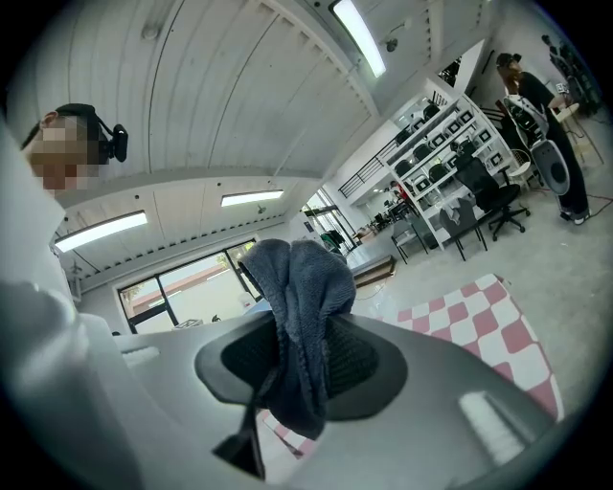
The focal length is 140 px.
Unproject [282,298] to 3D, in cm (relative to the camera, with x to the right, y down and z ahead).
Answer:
(-1.4, 4.0, 9.6)

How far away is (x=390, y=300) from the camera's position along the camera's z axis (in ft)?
6.250

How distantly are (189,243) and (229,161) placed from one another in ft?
6.924

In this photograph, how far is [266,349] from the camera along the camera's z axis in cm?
8.3

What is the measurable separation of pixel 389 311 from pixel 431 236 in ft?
5.135

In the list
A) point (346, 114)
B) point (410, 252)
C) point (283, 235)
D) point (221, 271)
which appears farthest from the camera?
point (283, 235)

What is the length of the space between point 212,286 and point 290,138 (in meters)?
3.403

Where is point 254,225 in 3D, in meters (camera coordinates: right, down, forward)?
(-1.381, -0.428, 4.007)

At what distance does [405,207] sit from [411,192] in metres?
2.774

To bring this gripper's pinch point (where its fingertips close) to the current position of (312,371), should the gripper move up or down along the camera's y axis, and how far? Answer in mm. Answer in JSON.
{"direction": "down", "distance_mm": 42}

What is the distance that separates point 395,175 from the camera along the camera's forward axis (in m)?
2.100

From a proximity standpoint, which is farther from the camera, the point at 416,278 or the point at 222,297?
the point at 222,297

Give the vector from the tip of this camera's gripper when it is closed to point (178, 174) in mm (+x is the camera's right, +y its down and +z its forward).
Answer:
(-1512, -859, 1256)

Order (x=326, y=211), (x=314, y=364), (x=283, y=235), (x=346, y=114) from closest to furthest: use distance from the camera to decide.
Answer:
1. (x=314, y=364)
2. (x=346, y=114)
3. (x=283, y=235)
4. (x=326, y=211)

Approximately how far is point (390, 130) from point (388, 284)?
5.605 meters

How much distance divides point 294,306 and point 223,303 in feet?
11.701

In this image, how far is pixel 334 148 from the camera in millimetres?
2927

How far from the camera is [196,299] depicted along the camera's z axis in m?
2.588

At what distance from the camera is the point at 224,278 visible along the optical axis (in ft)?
10.424

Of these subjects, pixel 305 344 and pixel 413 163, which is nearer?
pixel 305 344

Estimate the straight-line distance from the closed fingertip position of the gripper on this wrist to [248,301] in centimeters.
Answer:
313.5

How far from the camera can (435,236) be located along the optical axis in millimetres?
1880

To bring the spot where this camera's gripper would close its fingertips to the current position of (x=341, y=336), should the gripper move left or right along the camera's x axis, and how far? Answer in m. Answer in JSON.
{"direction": "right", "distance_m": 0.031}

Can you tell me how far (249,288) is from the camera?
3396 mm

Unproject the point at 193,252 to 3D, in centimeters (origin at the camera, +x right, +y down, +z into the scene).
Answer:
(-242.1, 26.4, 278.7)

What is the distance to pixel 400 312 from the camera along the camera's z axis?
1.711ft

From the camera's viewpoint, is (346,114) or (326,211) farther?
(326,211)
